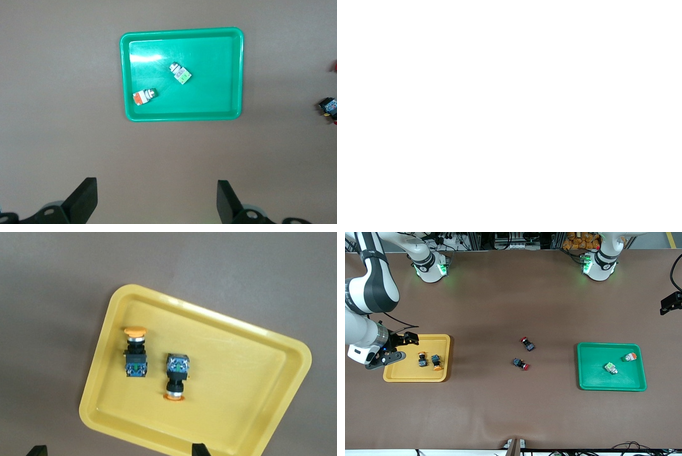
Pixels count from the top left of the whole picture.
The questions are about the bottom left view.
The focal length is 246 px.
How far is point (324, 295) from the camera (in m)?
0.38
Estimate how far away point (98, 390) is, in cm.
44.7
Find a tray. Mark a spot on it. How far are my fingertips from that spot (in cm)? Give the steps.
Where the fingertips would meet: at (119, 447), depth ≈ 16.4 cm
Tray: at (230, 390), depth ≈ 43.1 cm
Ahead = object depth - fingertip depth = 43.1 - 16.4 = 26.7 cm
Right of the fingertips ≈ 17.7 cm
Down from the fingertips ≈ -0.5 cm
Straight-line distance = √(ahead² + right² + down²) = √(26.7² + 17.7² + (-0.5)²) = 32.0 cm
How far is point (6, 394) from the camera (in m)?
0.47
